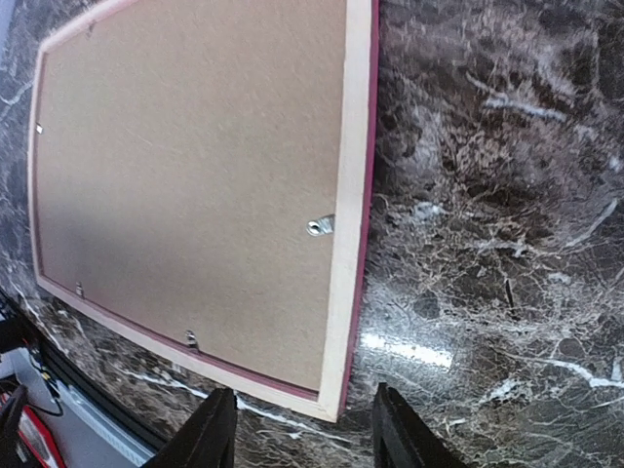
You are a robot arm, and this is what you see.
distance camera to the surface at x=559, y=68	5.1 in.
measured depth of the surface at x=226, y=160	8.3 in.
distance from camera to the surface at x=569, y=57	4.9 in.
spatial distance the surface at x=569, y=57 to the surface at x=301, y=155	6.7 in.
